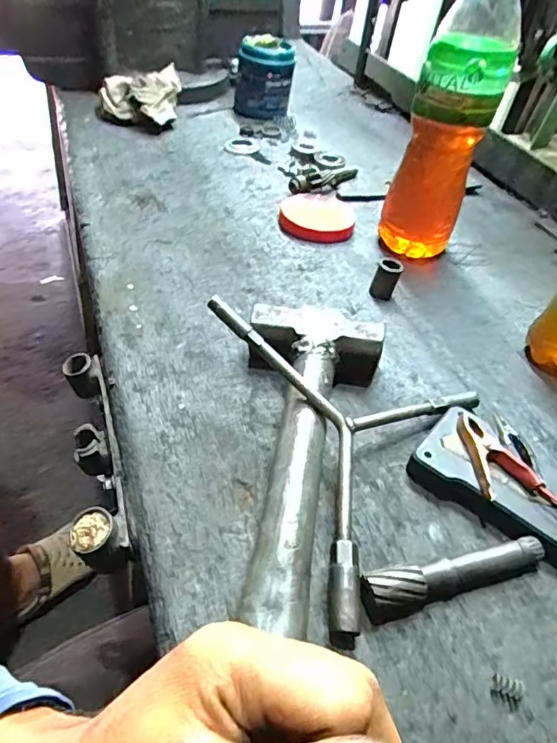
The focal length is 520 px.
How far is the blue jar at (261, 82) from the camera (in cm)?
83.6
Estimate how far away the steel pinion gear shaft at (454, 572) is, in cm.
31.1
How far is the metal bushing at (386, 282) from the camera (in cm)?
51.0
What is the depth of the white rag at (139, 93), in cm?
78.9
